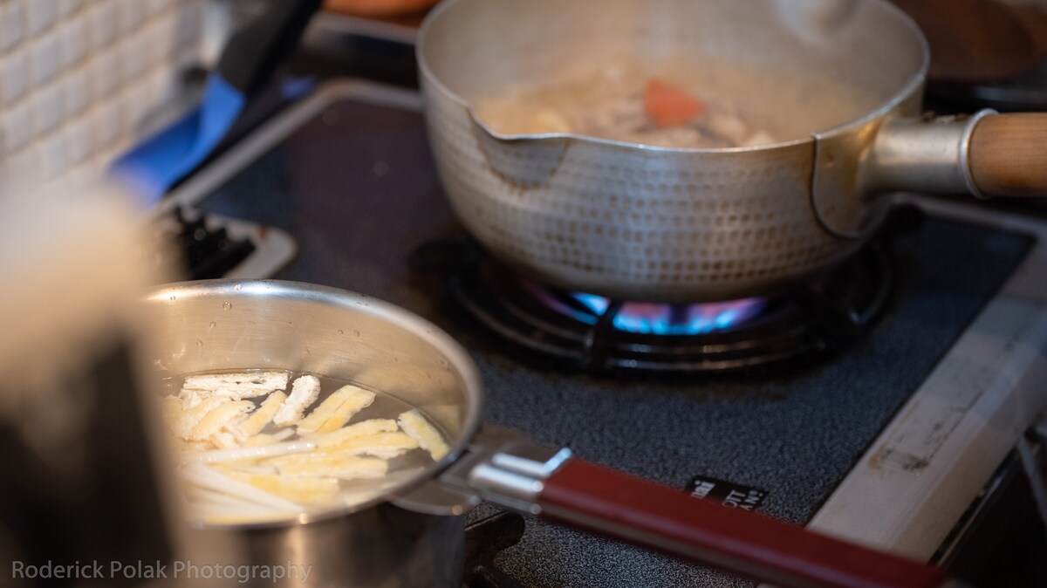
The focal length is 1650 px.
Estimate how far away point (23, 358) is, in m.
0.38
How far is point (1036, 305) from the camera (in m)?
0.67
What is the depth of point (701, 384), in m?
0.63
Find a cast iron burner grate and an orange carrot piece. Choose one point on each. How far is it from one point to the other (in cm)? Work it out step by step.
Cast iron burner grate: pixel (672, 329), depth ~ 64.1 cm
Orange carrot piece: pixel (669, 104), depth ~ 67.4 cm
Gap in the image plane ~ 9.1 cm
Depth gap = 67.4 - 64.1 = 3.3 cm
Straight-line distance = sqrt(gap in the image plane**2 + depth gap**2) = sqrt(9.1**2 + 3.3**2) = 9.7 cm
